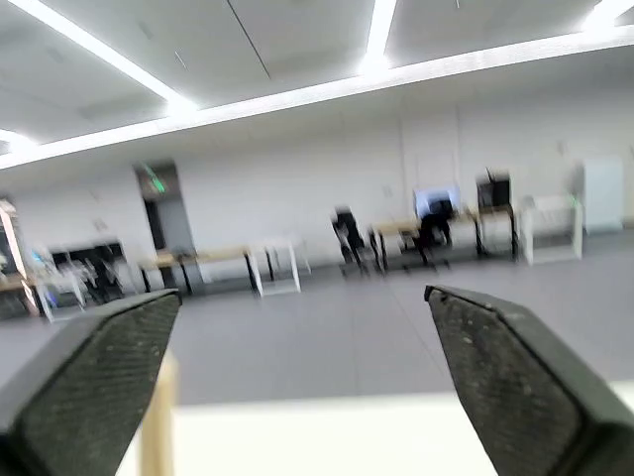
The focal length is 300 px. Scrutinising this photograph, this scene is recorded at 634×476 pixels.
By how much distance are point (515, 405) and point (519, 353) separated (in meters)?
0.011

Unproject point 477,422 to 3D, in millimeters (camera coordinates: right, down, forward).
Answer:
(40, 39, 73)

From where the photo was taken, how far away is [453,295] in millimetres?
85

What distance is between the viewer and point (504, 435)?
6.5 cm

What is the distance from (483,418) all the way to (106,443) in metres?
0.084

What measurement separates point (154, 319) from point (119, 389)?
2.0 cm

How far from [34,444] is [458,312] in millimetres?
92

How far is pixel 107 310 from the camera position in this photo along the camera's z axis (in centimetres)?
7.1

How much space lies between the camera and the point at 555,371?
55 millimetres

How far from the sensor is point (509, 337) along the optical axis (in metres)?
0.063

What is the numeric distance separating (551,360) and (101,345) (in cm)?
9.0

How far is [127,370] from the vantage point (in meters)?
0.071

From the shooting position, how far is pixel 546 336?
6.2 centimetres

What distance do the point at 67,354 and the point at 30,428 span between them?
0.55 inches

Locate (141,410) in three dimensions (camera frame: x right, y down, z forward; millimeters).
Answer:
(-43, 37, 75)

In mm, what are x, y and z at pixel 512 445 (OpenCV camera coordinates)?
(42, 39, 62)

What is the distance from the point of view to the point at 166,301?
91mm

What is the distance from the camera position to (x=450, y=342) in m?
0.085
